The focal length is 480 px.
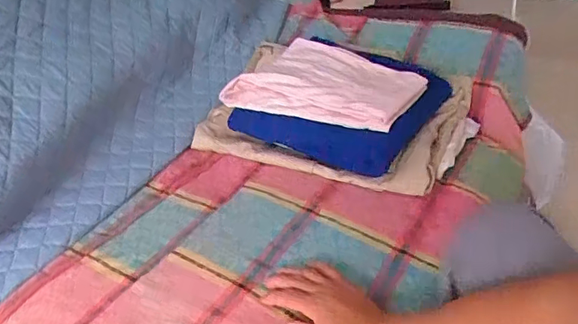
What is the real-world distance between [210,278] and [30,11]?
20.58 inches

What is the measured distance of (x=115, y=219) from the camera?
811mm

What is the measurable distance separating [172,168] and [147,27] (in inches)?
10.76

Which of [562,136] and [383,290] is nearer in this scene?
[383,290]

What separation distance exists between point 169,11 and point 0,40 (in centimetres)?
31.2

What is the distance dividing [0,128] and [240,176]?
14.60 inches

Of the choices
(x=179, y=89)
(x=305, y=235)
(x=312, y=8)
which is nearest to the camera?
(x=305, y=235)

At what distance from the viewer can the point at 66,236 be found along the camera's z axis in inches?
29.97

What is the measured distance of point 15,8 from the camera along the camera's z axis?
0.786 m

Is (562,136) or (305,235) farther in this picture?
(562,136)

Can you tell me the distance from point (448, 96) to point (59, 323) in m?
0.730

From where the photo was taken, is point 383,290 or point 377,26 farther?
point 377,26

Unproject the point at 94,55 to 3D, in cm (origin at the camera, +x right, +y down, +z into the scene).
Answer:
(-33.4, -18.4, 84.9)

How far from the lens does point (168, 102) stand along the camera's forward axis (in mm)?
942

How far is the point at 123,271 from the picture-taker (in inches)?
27.80

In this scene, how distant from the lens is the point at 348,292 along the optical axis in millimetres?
602

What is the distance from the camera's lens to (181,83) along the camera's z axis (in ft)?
3.202

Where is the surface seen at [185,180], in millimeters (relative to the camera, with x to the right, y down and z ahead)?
(-181, 33, 863)

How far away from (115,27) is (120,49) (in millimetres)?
47

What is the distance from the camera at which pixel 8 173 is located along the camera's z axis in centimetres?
71.8

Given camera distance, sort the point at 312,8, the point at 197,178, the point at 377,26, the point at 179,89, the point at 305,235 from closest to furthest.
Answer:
the point at 305,235
the point at 197,178
the point at 179,89
the point at 377,26
the point at 312,8

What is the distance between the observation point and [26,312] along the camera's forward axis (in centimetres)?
67.2

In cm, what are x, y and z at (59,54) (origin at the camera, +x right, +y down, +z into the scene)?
(-37.9, -17.9, 81.9)
